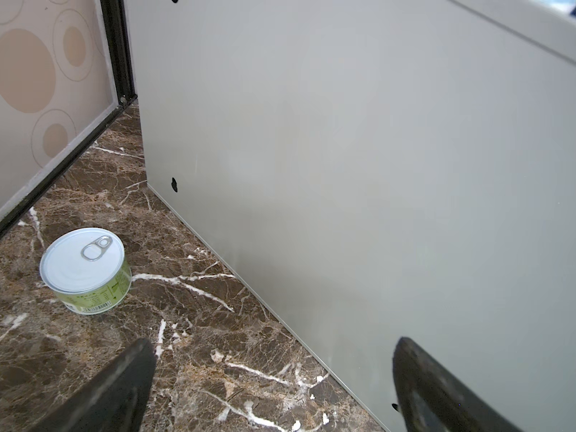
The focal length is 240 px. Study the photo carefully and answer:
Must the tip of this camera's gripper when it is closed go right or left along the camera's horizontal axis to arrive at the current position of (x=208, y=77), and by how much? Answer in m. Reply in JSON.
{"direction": "left", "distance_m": 0.061}

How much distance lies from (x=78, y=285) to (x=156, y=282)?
0.308ft

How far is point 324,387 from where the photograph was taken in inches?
12.59

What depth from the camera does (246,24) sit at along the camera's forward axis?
16.1 cm

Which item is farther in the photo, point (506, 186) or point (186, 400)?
point (186, 400)

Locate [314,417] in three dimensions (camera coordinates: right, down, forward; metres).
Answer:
(0.031, 0.229, 0.296)

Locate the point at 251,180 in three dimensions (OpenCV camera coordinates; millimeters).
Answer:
(-37, -32, 233)

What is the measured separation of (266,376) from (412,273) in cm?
22.4

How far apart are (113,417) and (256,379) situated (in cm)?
26.1

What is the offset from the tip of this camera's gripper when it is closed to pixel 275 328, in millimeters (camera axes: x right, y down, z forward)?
(-11, 98, 247)

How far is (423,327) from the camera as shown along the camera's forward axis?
0.658 feet

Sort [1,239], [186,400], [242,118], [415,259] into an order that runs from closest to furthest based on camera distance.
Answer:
1. [415,259]
2. [242,118]
3. [186,400]
4. [1,239]

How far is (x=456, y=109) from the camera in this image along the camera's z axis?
0.412ft

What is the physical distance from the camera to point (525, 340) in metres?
0.161

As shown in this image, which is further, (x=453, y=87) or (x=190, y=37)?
(x=190, y=37)

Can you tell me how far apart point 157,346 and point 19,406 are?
0.121 metres

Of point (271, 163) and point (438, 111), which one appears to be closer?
point (438, 111)

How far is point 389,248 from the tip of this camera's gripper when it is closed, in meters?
0.124

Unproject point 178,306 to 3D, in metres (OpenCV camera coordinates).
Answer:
(-0.147, 0.113, 0.312)

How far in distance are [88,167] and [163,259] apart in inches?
8.25

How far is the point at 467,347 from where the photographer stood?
0.188 m

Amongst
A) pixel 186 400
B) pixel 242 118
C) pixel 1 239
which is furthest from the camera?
pixel 1 239

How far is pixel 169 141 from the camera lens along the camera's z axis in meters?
0.291

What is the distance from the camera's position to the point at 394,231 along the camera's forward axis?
0.573 ft

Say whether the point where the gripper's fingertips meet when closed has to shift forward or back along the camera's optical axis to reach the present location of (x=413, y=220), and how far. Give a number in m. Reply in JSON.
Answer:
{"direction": "forward", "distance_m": 0.070}

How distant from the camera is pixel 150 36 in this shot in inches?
8.71

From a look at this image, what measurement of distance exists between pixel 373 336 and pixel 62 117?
58.9 cm
